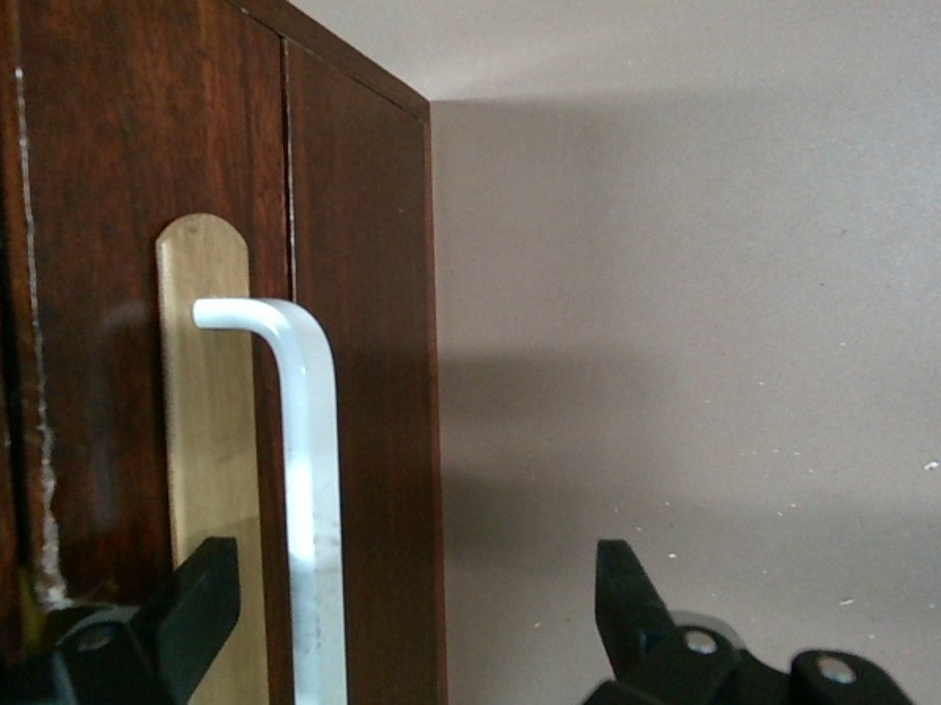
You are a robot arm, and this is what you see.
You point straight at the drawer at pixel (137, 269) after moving 0.062 metres to the left and 0.080 metres up.
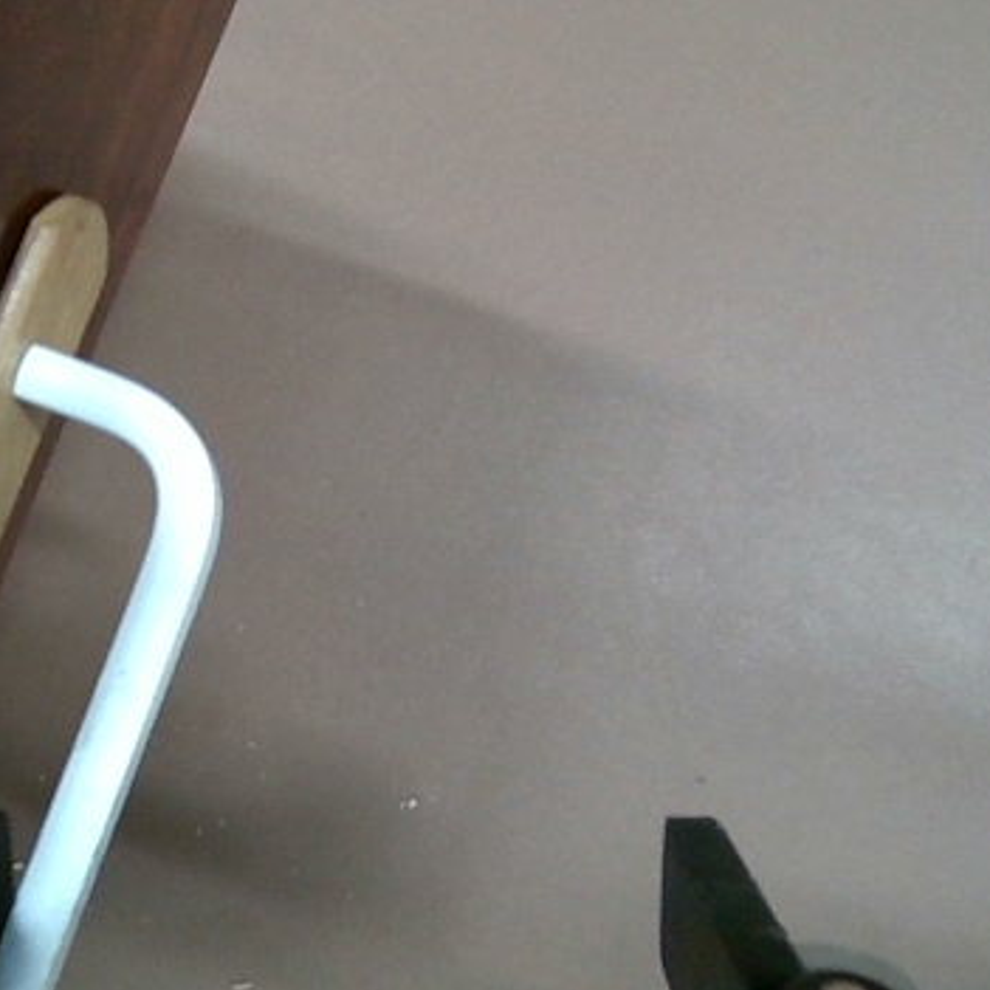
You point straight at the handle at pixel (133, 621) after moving 0.024 metres to the left and 0.045 metres up.
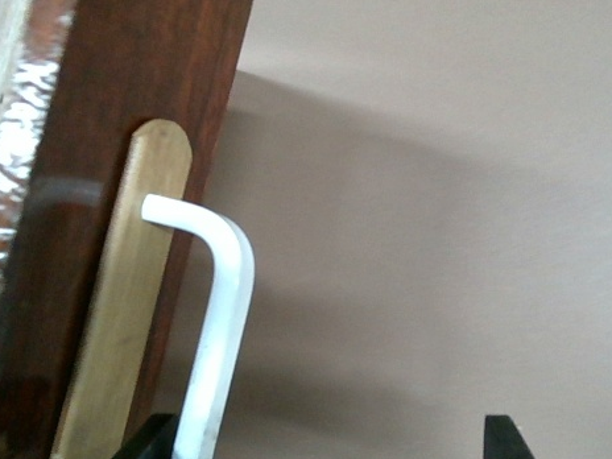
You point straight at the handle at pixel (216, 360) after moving 0.027 metres to the left and 0.037 metres up.
